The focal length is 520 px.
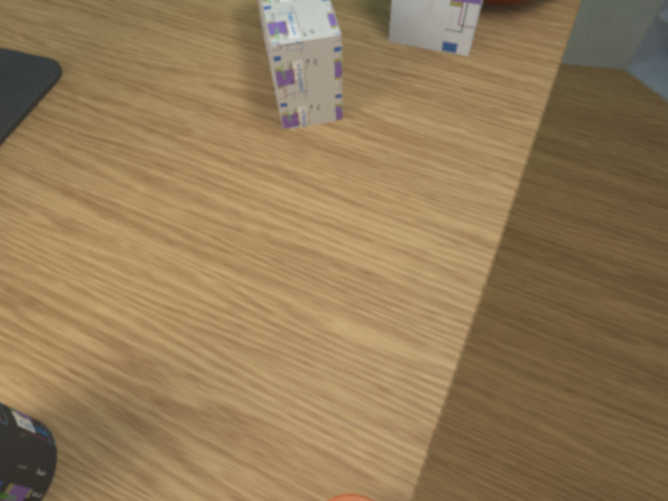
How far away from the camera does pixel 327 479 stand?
0.35m

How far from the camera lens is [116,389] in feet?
1.25

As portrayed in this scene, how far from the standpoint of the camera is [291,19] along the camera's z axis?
442 mm

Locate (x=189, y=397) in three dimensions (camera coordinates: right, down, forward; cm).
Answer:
(-10.5, 10.6, 37.6)

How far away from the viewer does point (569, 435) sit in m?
1.01

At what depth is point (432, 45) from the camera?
564 mm

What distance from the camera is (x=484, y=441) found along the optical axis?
1.01 metres

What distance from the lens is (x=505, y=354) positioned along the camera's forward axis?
1.09 meters

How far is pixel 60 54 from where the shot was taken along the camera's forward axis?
22.95 inches

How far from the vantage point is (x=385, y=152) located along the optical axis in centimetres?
49.4

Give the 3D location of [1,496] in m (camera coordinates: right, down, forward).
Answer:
(-0.193, 0.143, 0.301)
